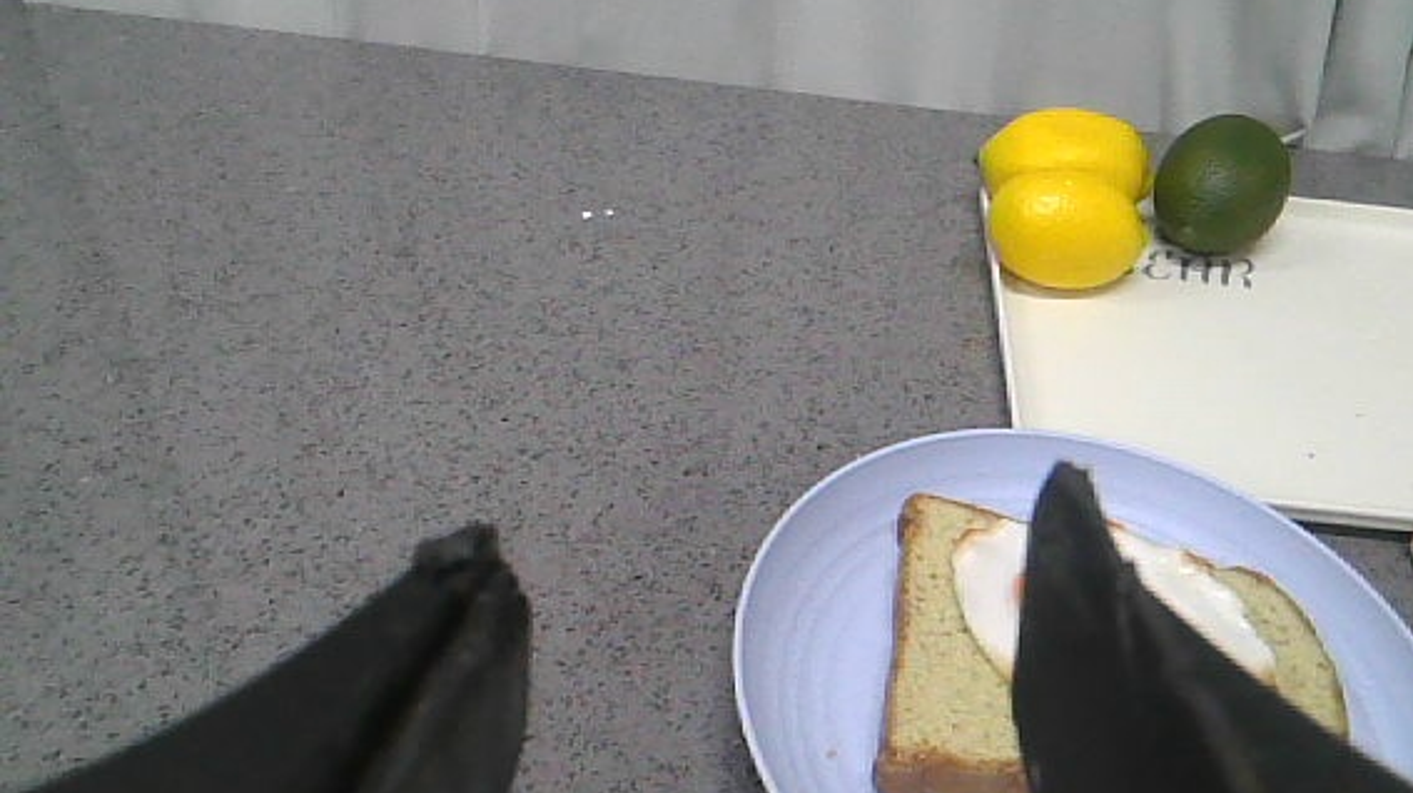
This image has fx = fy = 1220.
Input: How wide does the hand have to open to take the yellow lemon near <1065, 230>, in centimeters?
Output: Somewhere near 7.7 cm.
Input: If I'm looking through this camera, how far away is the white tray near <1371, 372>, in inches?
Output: Roughly 22.7 in from the viewpoint.
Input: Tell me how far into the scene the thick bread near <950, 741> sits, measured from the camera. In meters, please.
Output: Around 0.359 m.
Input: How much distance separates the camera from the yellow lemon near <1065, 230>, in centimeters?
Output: Looks like 57.7 cm.
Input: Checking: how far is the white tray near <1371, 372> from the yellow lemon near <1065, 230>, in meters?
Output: 0.157 m
